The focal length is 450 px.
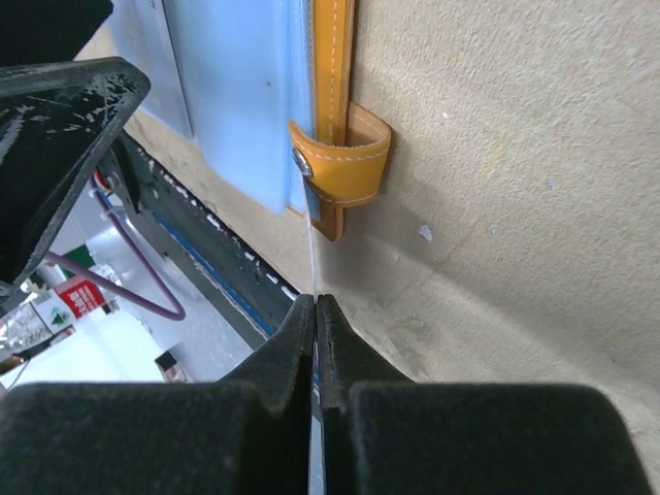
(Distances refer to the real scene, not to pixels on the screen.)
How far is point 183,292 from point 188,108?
260 millimetres

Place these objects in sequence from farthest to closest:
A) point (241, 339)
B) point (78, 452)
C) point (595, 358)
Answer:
point (241, 339)
point (595, 358)
point (78, 452)

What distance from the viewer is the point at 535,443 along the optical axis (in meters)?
0.03

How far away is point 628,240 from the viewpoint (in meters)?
0.10

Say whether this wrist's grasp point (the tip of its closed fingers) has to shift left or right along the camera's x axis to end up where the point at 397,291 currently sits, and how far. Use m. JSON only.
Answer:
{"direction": "right", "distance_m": 0.030}

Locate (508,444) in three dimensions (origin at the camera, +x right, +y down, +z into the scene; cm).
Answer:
(1.3, 1.4, 3.1)

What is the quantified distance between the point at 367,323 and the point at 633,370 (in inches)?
4.27

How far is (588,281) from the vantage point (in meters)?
0.11

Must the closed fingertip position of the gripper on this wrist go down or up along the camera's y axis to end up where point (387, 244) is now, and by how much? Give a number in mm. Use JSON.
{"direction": "up", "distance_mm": 19}

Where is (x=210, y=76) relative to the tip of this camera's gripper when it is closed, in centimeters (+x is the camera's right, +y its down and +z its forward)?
(-4.0, -8.2, 1.9)

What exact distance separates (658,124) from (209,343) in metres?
0.44

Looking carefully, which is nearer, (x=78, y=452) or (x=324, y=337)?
(x=78, y=452)

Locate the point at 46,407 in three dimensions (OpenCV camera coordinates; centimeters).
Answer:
(-2.1, 1.2, 3.2)

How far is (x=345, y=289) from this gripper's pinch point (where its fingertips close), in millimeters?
52

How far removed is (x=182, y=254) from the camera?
1.164ft

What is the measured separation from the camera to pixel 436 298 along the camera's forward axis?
0.510ft

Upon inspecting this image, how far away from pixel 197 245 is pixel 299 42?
0.741 ft

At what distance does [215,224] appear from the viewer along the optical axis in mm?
275

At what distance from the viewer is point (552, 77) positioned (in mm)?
90

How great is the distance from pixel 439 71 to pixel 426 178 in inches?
1.23

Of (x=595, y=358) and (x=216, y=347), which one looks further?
(x=216, y=347)

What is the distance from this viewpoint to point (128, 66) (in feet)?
0.43

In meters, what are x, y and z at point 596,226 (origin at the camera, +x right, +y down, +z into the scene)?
(0.059, -0.005, 0.100)

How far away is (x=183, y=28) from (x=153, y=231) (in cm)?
25.3

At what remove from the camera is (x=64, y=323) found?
691mm

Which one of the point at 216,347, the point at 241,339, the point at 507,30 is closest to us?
the point at 507,30

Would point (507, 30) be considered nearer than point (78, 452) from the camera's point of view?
No
